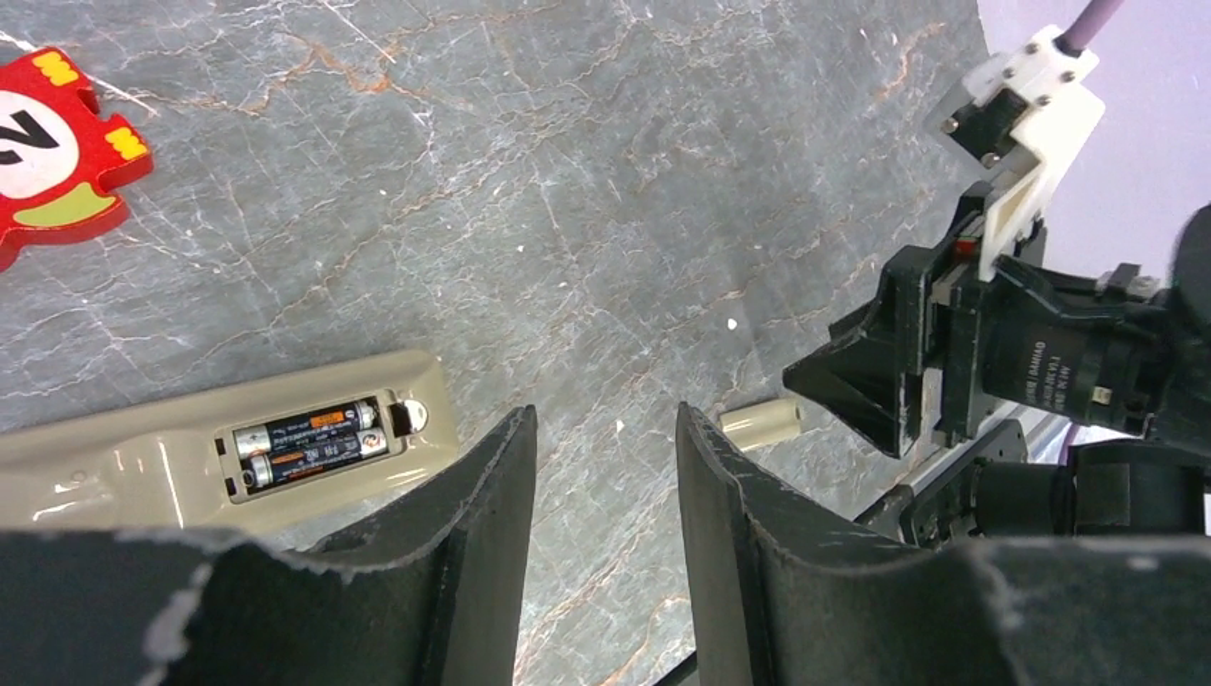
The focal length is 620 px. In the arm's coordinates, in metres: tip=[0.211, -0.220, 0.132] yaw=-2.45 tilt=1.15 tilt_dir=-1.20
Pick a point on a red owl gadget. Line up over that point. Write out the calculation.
Red owl gadget: pixel (73, 156)
Spot straight below the gripper: (452, 434)
Error right in the image ≈ -0.118 m
Error up in the image ≈ 0.078 m
Image right, in the arm's axes = (cos(yaw), sin(yaw)) = (cos(-2.45), sin(-2.45)) = (-0.770, -0.638)
Image up, in the arm's axes = (-sin(yaw), cos(yaw)) = (0.638, -0.770)
Move = error right * image right + error up * image up = -0.118 * (-0.770, -0.638) + 0.078 * (0.638, -0.770) = (0.141, 0.015) m
Target = tip + move = (0.211, -0.220) + (0.141, 0.015) = (0.352, -0.205) m
Distance to move = sqrt(0.141^2 + 0.015^2) = 0.142 m
Lined up already (within 0.02 m)? 0.142 >= 0.02, so no
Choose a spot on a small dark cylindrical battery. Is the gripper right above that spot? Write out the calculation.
Small dark cylindrical battery: pixel (283, 435)
Spot straight below the gripper: (452, 434)
Error right in the image ≈ -0.057 m
Error up in the image ≈ -0.002 m
Image right, in the arm's axes = (cos(yaw), sin(yaw)) = (cos(-2.45), sin(-2.45)) = (-0.770, -0.638)
Image up, in the arm's axes = (-sin(yaw), cos(yaw)) = (0.638, -0.770)
Move = error right * image right + error up * image up = -0.057 * (-0.770, -0.638) + (-0.002) * (0.638, -0.770) = (0.043, 0.038) m
Target = tip + move = (0.211, -0.220) + (0.043, 0.038) = (0.254, -0.182) m
Distance to move = sqrt(0.043^2 + 0.038^2) = 0.057 m
Lined up (within 0.02 m)? 0.057 >= 0.02, so no
